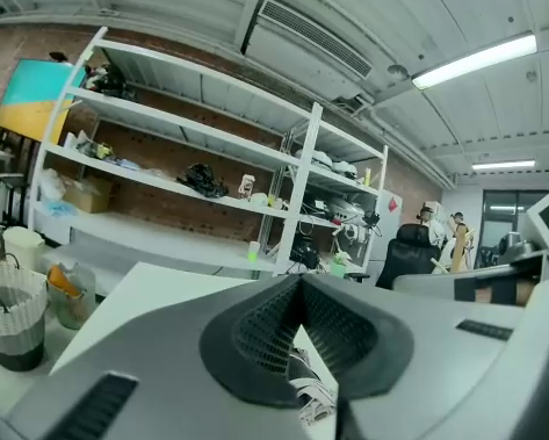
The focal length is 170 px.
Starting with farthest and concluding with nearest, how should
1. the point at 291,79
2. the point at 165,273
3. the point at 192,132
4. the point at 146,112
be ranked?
the point at 291,79 → the point at 192,132 → the point at 146,112 → the point at 165,273

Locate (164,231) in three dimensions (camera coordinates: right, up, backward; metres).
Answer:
(-0.956, -0.124, -1.442)

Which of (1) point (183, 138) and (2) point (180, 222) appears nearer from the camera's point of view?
(1) point (183, 138)

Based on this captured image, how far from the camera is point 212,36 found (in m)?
1.380

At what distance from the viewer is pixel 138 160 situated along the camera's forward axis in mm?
1429

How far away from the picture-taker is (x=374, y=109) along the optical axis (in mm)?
1745

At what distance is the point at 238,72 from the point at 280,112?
0.874 metres

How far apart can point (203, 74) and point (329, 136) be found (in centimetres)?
123.9

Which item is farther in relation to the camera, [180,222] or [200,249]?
[180,222]

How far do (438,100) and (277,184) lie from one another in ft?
8.188

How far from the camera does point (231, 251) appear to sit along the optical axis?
1.476 meters

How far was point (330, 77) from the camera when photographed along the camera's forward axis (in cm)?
143.3

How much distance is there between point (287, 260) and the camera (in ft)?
4.584

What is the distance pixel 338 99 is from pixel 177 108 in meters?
1.968

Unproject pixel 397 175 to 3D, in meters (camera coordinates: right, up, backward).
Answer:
(2.274, 0.758, -2.707)

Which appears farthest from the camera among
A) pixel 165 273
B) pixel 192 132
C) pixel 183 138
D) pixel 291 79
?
pixel 291 79

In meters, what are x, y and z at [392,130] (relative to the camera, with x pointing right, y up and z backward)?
(1.674, 1.230, -1.935)

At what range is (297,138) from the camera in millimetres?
1822

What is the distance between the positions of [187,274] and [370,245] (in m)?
1.673

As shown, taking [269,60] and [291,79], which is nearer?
[269,60]

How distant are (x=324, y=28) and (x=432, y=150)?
10.460ft

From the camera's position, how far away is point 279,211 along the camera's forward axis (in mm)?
1309

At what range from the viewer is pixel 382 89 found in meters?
1.663
